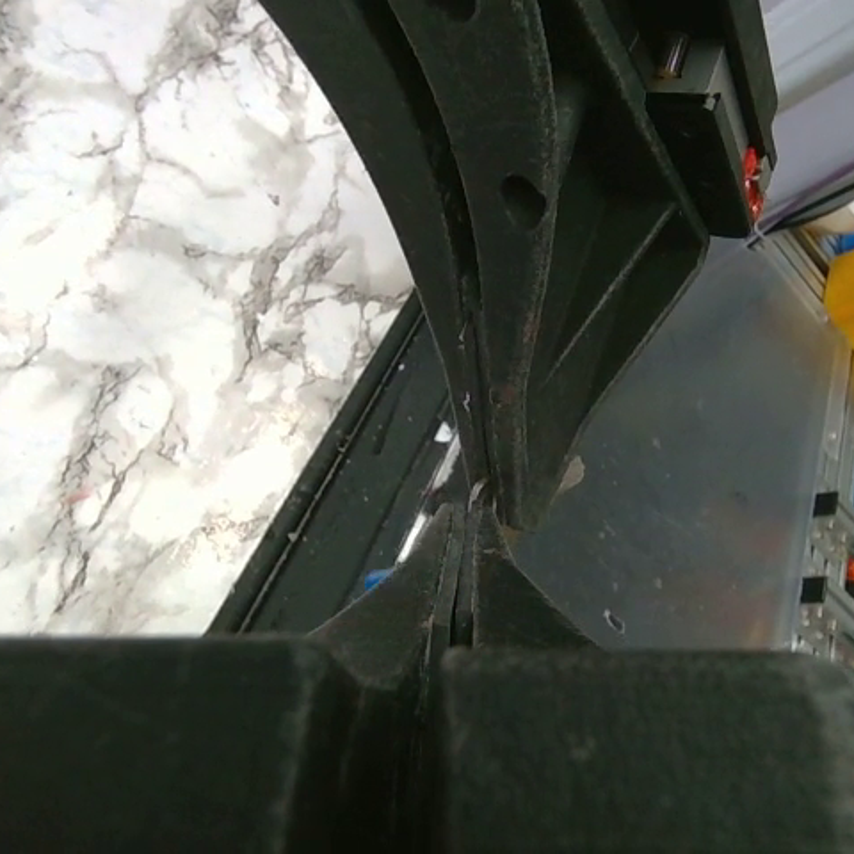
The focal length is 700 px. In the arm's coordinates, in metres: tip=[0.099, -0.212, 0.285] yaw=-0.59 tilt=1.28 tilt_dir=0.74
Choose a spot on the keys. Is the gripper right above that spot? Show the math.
Keys: pixel (479, 488)
Spot straight below the gripper: (157, 605)
Error right in the picture ≈ 0.003 m
Error up in the picture ≈ 0.008 m
Picture right, in the arm's axes = (cos(yaw), sin(yaw)) = (cos(-0.59), sin(-0.59)) = (0.831, -0.556)
Picture up, in the arm's axes = (-sin(yaw), cos(yaw)) = (0.556, 0.831)
Move = error right × picture right + error up × picture up = 0.003 × (0.831, -0.556) + 0.008 × (0.556, 0.831) = (0.007, 0.005) m
Goal = tip + move = (0.099, -0.212) + (0.007, 0.005) = (0.106, -0.207) m
Distance to move = √(0.007² + 0.005²) = 0.009 m
Lined up (within 0.02 m)? 0.009 < 0.02, so yes
